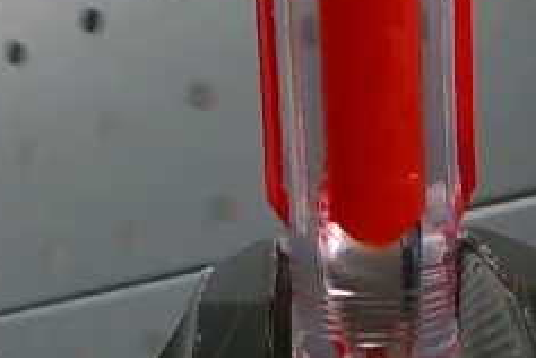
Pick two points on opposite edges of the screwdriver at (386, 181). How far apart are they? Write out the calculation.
Physical size ≈ 2.3 cm
Opposite edges: (266, 184), (474, 179)
Size in the image = √((474 - 266)² + (184 - 179)²) = 208 px
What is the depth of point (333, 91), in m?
0.09
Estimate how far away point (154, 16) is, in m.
0.20
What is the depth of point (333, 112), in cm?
9.1
